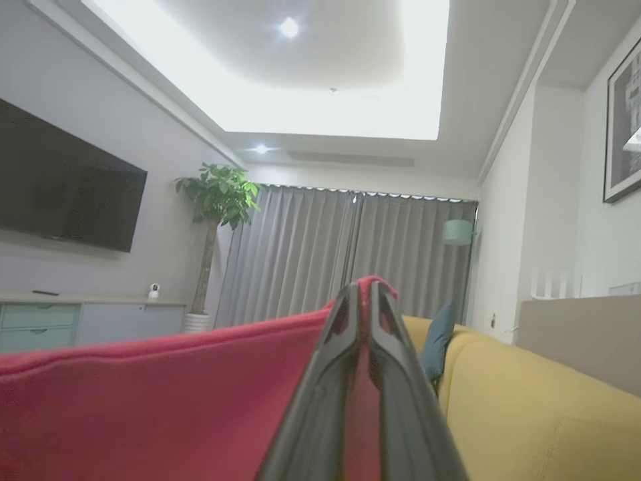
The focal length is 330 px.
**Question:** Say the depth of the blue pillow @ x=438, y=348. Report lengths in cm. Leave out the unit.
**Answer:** 169.4

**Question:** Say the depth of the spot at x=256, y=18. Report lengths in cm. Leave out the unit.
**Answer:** 231.8

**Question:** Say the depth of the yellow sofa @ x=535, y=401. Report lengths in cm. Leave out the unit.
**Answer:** 52.9

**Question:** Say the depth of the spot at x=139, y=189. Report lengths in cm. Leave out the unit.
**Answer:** 295.4

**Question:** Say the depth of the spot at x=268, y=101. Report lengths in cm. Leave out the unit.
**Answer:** 322.2

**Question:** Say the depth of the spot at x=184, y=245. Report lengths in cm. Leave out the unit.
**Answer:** 360.9

